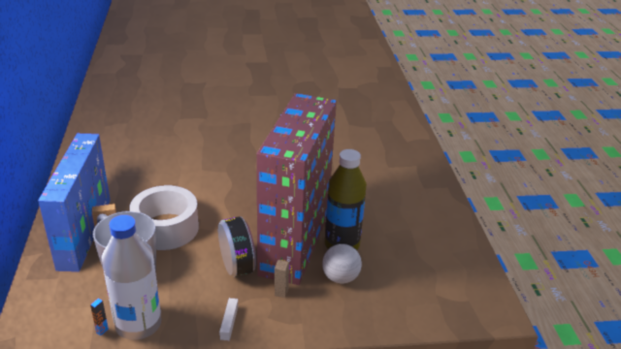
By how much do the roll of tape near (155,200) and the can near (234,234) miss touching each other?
5.5 centimetres

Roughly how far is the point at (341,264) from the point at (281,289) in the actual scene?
9.1 centimetres

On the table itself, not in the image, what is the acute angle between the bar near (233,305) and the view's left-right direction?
84°

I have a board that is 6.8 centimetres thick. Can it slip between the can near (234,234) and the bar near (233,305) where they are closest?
No

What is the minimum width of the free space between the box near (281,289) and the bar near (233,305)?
5.5 centimetres

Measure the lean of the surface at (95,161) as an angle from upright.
0°

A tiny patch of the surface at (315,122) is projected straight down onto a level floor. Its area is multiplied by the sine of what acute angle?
90°

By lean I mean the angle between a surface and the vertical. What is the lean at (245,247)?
37°

